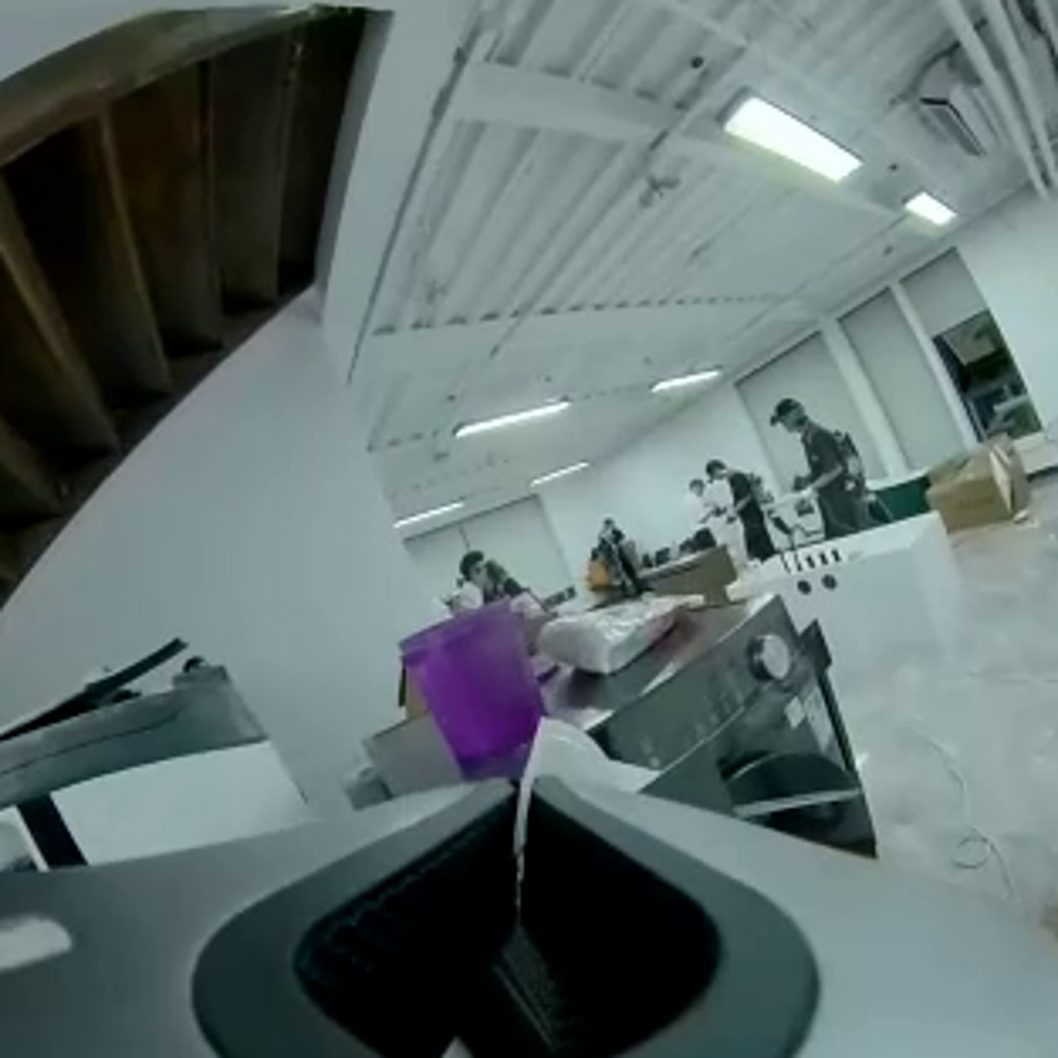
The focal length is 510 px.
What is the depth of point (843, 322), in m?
4.649
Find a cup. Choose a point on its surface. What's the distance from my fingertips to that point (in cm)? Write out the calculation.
Where the fingertips would meet: pixel (502, 773), depth ≈ 10.7 cm
Cup: pixel (471, 687), depth ≈ 59.9 cm
Ahead = object depth - fingertip depth = 59.9 - 10.7 = 49.2 cm
Right of the fingertips ≈ -6.8 cm
Down from the fingertips ≈ 13.4 cm
Total distance = √(ahead² + right² + down²) = √(49.2² + (-6.8)² + 13.4²) = 51.4 cm
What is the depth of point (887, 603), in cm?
262.9
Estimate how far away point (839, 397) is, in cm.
453.5
